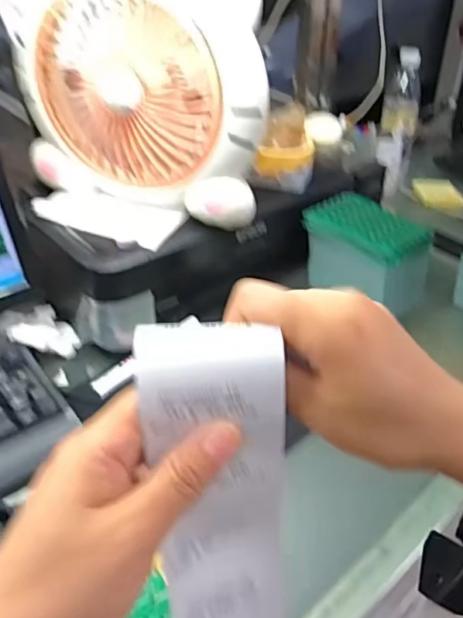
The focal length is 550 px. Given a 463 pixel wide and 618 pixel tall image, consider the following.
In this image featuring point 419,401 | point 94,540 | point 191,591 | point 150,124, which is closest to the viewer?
point 94,540

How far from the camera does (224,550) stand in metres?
0.26

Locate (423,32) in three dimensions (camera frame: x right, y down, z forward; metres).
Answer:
(0.593, -0.849, 1.607)

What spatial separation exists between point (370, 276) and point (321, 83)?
0.46 metres

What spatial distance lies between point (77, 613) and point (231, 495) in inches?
3.04

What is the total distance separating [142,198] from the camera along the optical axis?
0.61 meters

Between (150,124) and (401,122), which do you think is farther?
(401,122)

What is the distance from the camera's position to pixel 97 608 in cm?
18.9

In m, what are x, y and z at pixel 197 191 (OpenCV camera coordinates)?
(-0.031, -0.120, 0.578)

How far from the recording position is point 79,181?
2.149 ft

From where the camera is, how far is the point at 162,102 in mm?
556

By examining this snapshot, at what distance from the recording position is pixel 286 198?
2.265ft

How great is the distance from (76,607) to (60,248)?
46.4 centimetres

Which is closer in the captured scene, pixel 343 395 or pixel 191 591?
pixel 343 395

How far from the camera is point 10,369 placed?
560 mm

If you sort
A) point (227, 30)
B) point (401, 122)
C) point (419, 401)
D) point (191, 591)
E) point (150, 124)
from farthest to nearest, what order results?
1. point (401, 122)
2. point (150, 124)
3. point (227, 30)
4. point (191, 591)
5. point (419, 401)

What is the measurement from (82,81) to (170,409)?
0.47 meters

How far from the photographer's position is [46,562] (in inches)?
7.34

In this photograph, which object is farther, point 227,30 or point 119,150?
point 119,150

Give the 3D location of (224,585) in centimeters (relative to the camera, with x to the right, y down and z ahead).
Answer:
(-0.2, 13.1, 26.1)

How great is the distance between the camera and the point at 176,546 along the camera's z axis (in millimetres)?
247

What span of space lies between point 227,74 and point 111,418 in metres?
0.40
